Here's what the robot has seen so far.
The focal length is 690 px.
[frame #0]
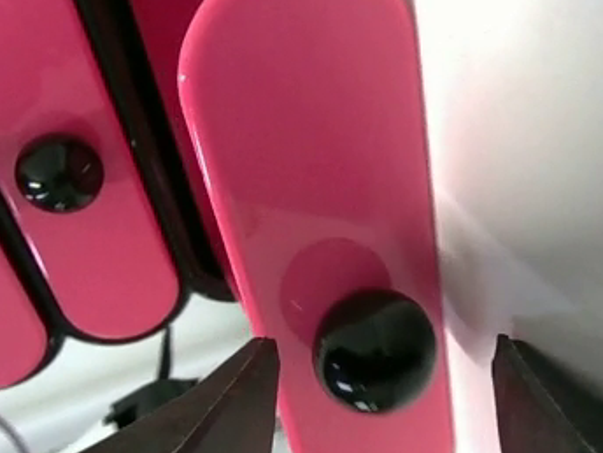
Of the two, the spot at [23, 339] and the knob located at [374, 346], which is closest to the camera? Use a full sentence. Comparing the spot at [23, 339] with the knob located at [374, 346], the nearer to the camera is the knob located at [374, 346].
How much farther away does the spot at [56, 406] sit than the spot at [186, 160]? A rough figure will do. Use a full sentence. Behind the spot at [186, 160], at a greater camera distance, sits the spot at [56, 406], by 758 millimeters.
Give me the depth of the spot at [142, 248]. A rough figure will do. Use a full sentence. From the viewpoint of this photo, the spot at [142, 248] is 313 millimeters away.
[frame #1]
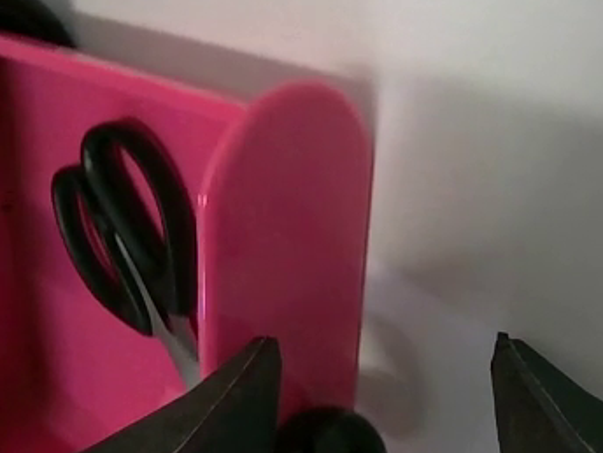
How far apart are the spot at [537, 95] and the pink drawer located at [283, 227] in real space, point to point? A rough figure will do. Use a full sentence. Measured in 3D, the distance from the spot at [537, 95] to the pink drawer located at [283, 227] is 56 millimeters.
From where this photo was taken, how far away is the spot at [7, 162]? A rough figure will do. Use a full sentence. The distance between the lens and the spot at [7, 162] is 268 millimeters.
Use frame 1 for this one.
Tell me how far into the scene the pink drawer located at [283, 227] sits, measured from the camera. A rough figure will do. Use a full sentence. From where the picture was taken, the pink drawer located at [283, 227] is about 143 millimeters away.
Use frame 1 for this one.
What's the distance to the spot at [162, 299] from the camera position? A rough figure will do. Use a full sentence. The camera sees the spot at [162, 299] at a depth of 209 millimeters.
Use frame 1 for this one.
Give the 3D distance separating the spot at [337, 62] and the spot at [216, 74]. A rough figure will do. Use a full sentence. The spot at [216, 74] lies at a distance from the spot at [337, 62] of about 49 millimeters.
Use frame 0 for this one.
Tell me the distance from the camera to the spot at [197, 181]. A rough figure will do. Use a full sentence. As far as I can tell, the spot at [197, 181] is 306 millimeters from the camera.
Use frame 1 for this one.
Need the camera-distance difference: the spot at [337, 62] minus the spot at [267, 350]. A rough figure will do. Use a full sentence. The range offset of the spot at [337, 62] beyond the spot at [267, 350] is 29 millimeters.
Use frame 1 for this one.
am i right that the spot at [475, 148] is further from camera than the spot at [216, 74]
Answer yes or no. no
